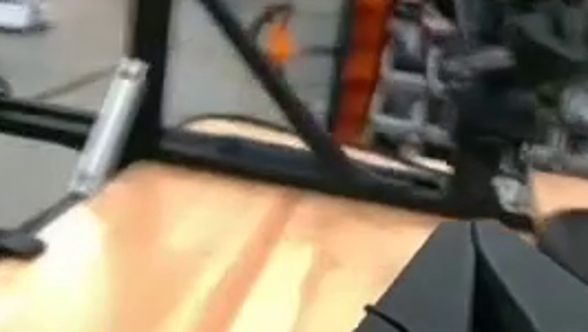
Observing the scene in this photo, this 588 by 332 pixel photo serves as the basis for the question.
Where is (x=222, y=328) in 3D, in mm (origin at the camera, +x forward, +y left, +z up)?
(502, 46, -109)

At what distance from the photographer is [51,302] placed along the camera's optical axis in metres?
0.513

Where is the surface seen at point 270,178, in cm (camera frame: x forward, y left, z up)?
(74.8, 2.1, -1.2)

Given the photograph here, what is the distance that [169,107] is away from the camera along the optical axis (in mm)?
796

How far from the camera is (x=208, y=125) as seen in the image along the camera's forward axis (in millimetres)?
853

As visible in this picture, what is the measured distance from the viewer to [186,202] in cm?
69.3

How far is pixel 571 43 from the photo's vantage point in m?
0.486

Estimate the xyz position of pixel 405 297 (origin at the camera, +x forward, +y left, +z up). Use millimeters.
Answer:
(76, -12, -14)

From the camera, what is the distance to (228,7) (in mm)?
721

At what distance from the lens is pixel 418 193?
2.376ft

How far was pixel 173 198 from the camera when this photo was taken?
2.299 feet

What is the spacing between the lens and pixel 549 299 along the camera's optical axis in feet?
0.244
